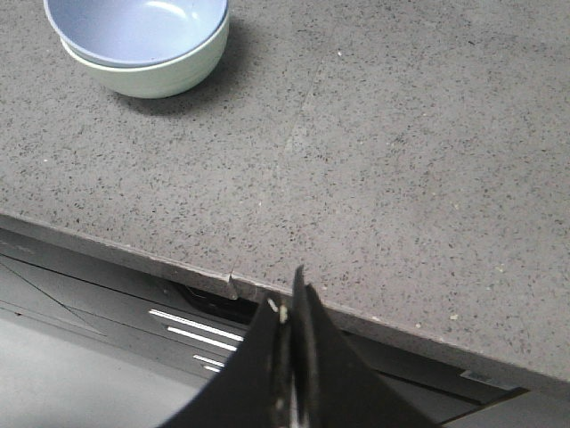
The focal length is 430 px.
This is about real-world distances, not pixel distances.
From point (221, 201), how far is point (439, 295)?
15.9 cm

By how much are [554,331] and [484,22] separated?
278mm

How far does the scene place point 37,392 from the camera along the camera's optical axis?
1.075 m

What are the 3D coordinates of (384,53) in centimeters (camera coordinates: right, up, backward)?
(8.4, 13.1, -38.3)

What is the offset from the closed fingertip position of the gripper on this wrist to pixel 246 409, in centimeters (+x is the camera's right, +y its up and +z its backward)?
(-0.7, 0.1, 5.2)

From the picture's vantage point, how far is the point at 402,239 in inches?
11.33

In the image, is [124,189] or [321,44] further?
[321,44]

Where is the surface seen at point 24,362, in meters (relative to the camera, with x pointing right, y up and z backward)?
(-0.670, -0.400, -1.116)

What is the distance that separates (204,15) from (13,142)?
0.624 ft

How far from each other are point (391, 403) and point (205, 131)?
0.308 metres

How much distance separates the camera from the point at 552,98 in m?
0.344

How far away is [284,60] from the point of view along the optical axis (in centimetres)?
38.8

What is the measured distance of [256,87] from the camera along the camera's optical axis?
1.220ft

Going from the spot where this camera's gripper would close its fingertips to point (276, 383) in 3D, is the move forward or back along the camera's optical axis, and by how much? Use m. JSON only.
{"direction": "back", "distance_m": 0.041}

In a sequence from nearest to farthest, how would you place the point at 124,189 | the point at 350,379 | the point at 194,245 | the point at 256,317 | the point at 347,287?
1. the point at 350,379
2. the point at 256,317
3. the point at 347,287
4. the point at 194,245
5. the point at 124,189

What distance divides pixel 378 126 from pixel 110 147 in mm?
211

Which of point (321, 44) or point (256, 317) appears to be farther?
point (321, 44)

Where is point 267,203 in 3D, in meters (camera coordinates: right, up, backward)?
(-0.015, 0.001, -0.310)

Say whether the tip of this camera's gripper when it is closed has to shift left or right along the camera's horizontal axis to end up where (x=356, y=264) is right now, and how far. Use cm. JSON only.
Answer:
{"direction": "right", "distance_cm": 4.3}

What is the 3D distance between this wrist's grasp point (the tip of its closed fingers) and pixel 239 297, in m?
0.188

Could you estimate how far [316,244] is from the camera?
290mm

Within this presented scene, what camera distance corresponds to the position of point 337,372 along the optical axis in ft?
0.249

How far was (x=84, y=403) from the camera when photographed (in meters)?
1.052

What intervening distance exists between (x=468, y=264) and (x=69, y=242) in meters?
0.274

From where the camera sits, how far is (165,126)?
0.355 m

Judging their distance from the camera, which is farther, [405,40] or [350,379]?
[405,40]

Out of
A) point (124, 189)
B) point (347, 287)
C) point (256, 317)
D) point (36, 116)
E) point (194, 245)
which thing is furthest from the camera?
point (36, 116)
